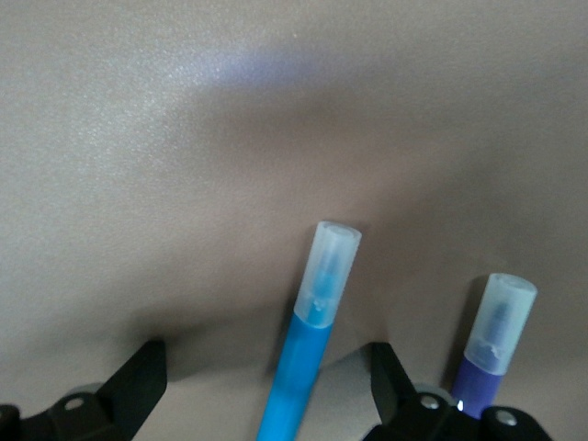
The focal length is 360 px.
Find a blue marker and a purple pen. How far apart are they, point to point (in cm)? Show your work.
Blue marker: at (308, 358), depth ≈ 13.2 cm
Purple pen: at (491, 354), depth ≈ 13.1 cm
Difference across the image ≈ 6.8 cm
Depth difference = 13.2 - 13.1 = 0.1 cm
Distance = sqrt(difference across the image^2 + depth difference^2) = sqrt(6.8^2 + 0.1^2) = 6.8 cm
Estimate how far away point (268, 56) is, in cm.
11.2
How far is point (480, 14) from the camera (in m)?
0.11
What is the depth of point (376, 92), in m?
0.12
